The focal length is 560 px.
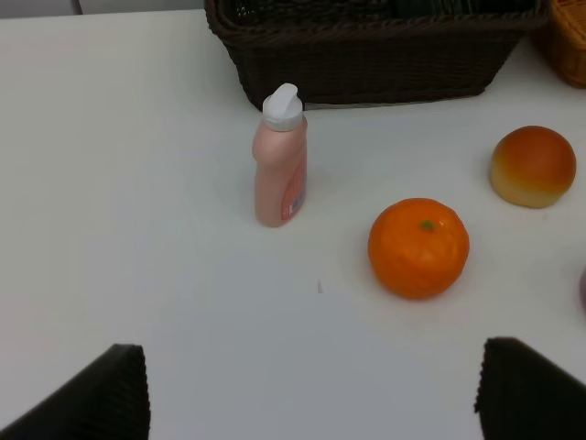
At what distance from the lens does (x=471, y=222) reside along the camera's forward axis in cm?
46.1

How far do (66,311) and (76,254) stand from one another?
49 mm

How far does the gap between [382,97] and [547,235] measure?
190mm

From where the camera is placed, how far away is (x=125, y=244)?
0.439 metres

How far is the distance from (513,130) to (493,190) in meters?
0.078

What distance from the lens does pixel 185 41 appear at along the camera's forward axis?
23.16 inches

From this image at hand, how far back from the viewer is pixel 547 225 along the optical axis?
460 mm

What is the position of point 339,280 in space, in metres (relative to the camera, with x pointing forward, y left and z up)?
(0.424, -0.036, -0.048)

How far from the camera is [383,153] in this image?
504mm

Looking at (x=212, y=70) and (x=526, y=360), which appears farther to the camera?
(x=212, y=70)

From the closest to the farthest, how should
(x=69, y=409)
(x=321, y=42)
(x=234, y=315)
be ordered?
(x=69, y=409)
(x=234, y=315)
(x=321, y=42)

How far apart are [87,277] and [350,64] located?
0.279 m

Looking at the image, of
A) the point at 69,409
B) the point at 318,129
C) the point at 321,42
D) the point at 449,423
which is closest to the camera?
the point at 69,409

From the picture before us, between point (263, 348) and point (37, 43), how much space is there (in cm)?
41.1

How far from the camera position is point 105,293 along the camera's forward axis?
41.3 centimetres

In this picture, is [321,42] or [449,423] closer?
[449,423]

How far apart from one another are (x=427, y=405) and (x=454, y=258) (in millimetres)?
99

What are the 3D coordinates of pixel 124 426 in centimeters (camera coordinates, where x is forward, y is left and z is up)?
(9.9, 3.0, -3.7)

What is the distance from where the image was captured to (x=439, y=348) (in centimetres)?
39.2

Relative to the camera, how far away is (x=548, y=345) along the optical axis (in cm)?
39.6

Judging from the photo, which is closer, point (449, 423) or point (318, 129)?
point (449, 423)

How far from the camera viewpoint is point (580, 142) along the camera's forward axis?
516mm

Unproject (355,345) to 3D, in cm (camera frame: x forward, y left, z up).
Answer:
(39.2, -4.5, -9.0)
